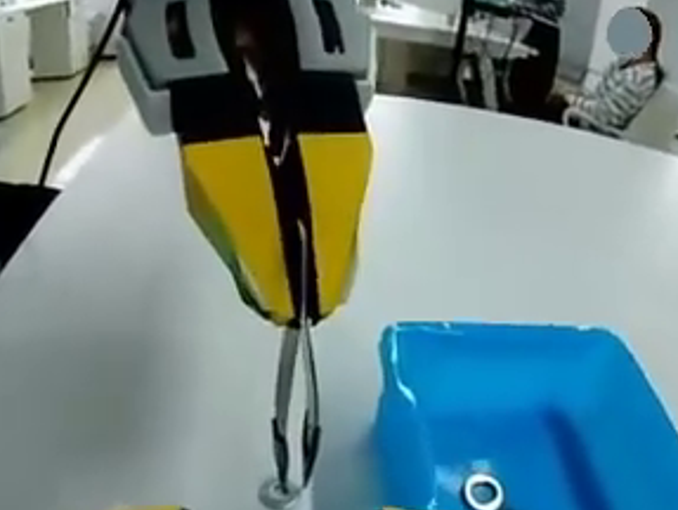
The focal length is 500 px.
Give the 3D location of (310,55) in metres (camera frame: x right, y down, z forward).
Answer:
(-0.007, -0.059, 0.139)

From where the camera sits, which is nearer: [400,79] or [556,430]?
[556,430]

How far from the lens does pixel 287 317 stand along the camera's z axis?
11.7cm

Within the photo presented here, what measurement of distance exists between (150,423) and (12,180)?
2.281 m

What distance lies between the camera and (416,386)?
0.685 feet

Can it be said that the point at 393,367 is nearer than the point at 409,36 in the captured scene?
Yes

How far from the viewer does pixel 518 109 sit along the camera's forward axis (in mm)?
2237

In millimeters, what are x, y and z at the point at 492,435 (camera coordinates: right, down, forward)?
(74, 83, 217)

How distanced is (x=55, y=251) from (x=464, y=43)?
187.8cm

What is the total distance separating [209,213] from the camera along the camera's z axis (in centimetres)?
11.9

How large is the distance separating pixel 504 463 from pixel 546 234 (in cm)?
25.7

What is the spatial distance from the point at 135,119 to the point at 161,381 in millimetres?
412

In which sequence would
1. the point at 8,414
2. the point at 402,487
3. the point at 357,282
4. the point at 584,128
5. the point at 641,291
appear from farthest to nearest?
the point at 584,128 → the point at 641,291 → the point at 357,282 → the point at 8,414 → the point at 402,487

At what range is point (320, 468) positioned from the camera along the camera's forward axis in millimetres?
194

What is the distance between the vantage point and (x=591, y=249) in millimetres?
405

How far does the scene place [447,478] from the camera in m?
0.195

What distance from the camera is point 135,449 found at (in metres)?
0.186
